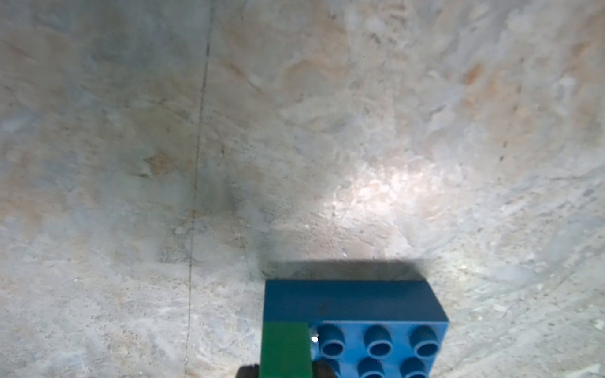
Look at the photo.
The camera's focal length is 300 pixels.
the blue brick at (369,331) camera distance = 0.099 m
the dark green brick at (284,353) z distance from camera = 0.083 m
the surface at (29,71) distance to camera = 0.077 m
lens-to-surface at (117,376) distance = 0.135 m
